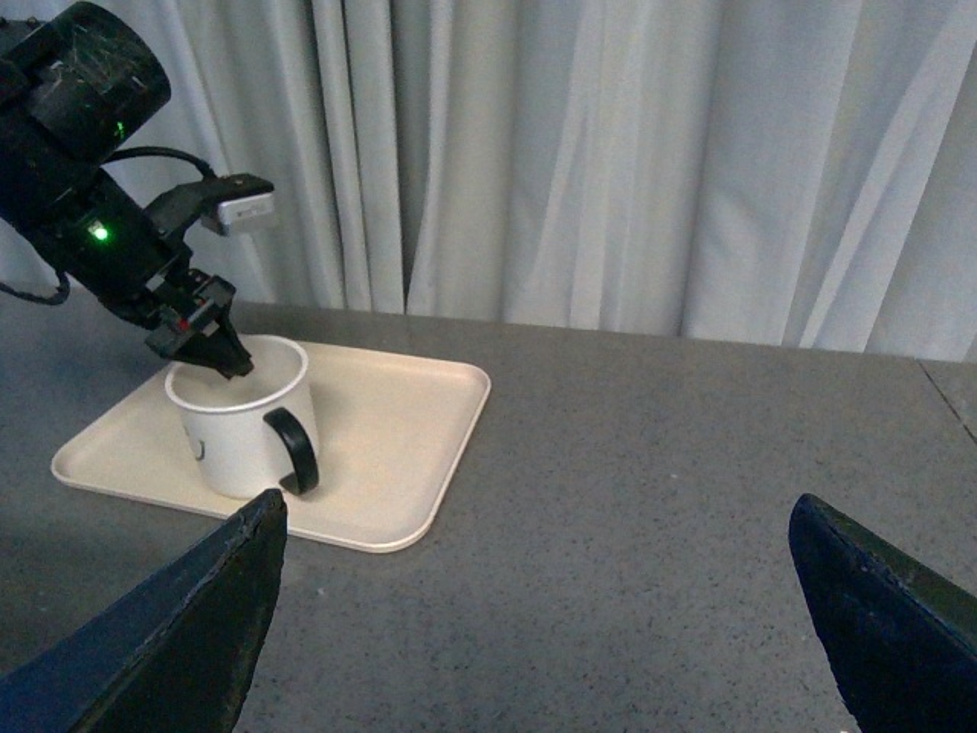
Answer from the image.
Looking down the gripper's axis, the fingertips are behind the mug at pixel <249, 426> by 0.250 m.
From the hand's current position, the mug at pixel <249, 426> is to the left.
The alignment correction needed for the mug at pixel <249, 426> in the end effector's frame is 0.165 m left and 0.159 m down.
